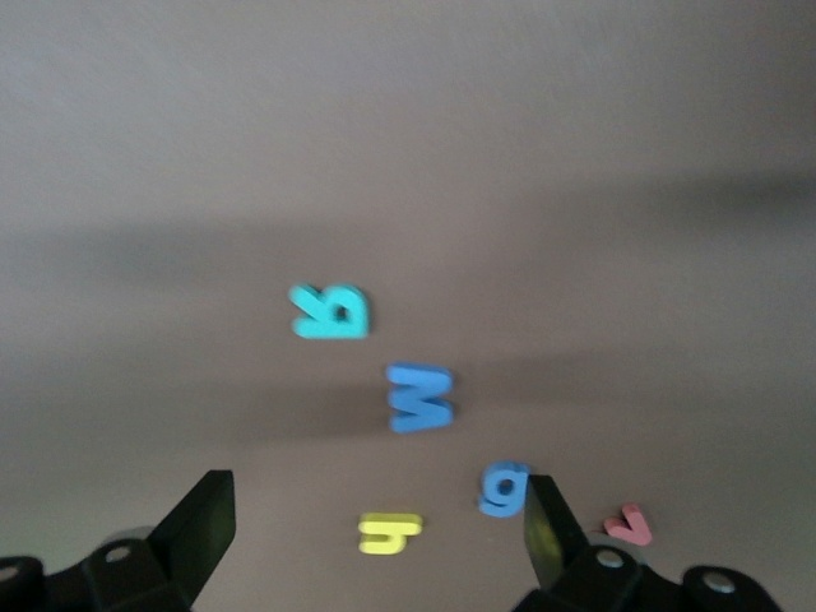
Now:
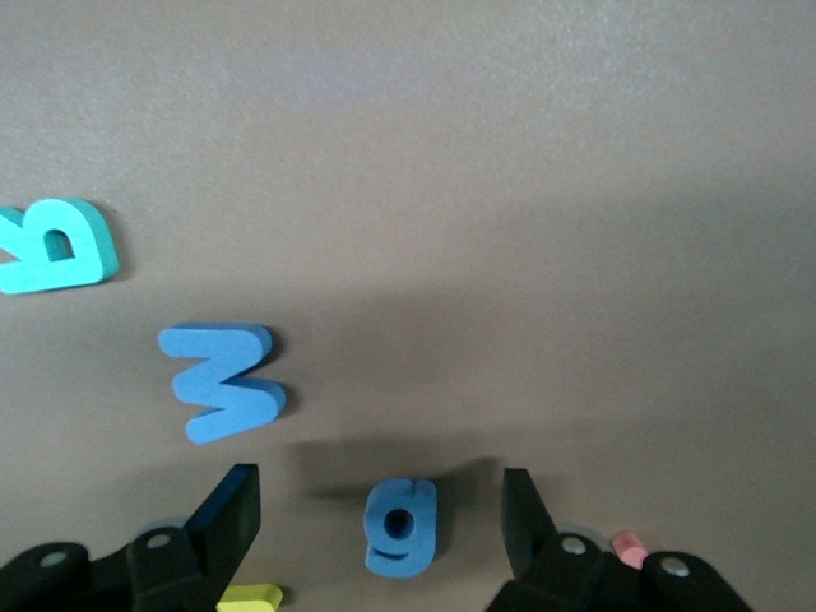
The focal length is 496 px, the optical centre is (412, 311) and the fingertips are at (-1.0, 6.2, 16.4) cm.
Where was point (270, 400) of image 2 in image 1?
[446, 412]
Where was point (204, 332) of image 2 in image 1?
[417, 371]
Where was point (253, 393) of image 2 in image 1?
[437, 408]
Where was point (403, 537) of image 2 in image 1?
[506, 494]
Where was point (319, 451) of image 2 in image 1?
[465, 442]
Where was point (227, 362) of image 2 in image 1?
[427, 390]
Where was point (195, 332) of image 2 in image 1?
[411, 371]
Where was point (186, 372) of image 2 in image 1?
[402, 393]
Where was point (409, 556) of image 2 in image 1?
[508, 505]
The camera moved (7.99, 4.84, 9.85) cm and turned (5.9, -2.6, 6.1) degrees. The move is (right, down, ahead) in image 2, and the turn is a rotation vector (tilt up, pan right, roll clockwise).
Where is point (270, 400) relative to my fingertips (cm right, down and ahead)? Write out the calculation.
Same point in image 1: (446, 412)
Lens distortion: small
Corrected for the turn = (446, 412) rotated by (-5.9, 2.6, -6.1) degrees = (484, 461)
Disparity in x = 484 − 270 = 214 px
Pixels from centre = 484 − 412 = 72 px
Depth = (focal length × move right − pixels from centre × move ahead) / disparity = (496 × 7.99 − 72 × 9.85) / 214 = (3963.04 − 709.2) / 214 = 3253.84 / 214 = 15.2 cm
Right of the camera = (x − centre x) × depth / focal length = (270 − 412) × 15.2 / 496 = -4.4 cm
Down from the camera = (y − centre y) × depth / focal length = (400 − 311) × 15.2 / 496 = 2.7 cm
From the fingertips = (right, down, depth) − fingertips = (-4.4, 2.7, 15.2) − (-1.0, 6.2, 16.4) = (-3.4, -3.5, -1.2) cm
If I closed now, would that point be between the fingertips? no
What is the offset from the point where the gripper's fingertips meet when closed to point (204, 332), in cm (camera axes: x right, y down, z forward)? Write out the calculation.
Same point in image 1: (417, 371)
Lens distortion: small
Corrected for the turn = (417, 371) rotated by (-5.9, 2.6, -6.1) degrees = (449, 422)
Disparity in x = 449 − 204 = 245 px
Pixels from centre = 449 − 412 = 37 px
Depth = (focal length × move right − pixels from centre × move ahead) / disparity = (496 × 7.99 − 37 × 9.85) / 245 = (3963.04 − 364.45) / 245 = 3598.59 / 245 = 14.7 cm
Right of the camera = (x − centre x) × depth / focal length = (204 − 412) × 14.7 / 496 = -6.2 cm
Down from the camera = (y − centre y) × depth / focal length = (332 − 311) × 14.7 / 496 = 0.6 cm
From the fingertips = (right, down, depth) − fingertips = (-6.2, 0.6, 14.7) − (-1.0, 6.2, 16.4) = (-5.2, -5.6, -1.7) cm
If I closed now, would that point be between the fingertips? no
